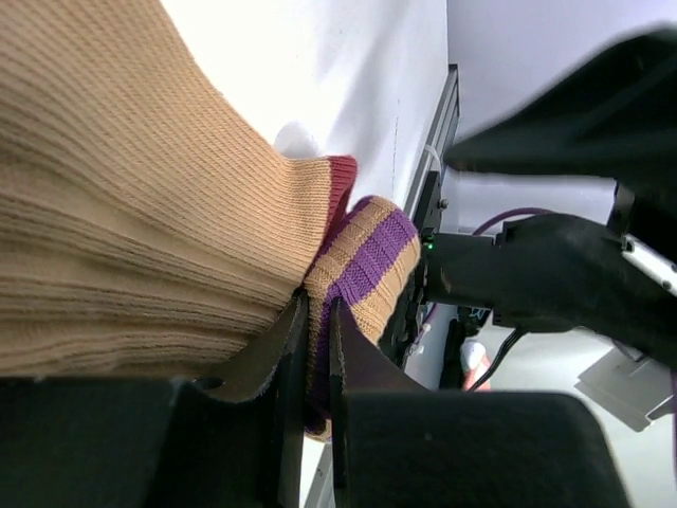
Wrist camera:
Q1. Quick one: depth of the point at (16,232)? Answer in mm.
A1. 62 mm

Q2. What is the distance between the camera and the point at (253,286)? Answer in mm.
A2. 119 mm

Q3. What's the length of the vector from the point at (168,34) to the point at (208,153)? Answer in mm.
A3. 26 mm

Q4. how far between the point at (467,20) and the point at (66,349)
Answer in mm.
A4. 538 mm

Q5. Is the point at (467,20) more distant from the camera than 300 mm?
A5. yes

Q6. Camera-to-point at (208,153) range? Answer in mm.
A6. 96 mm

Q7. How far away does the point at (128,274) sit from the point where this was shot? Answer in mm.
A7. 82 mm

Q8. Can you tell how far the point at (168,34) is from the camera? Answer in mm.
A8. 79 mm

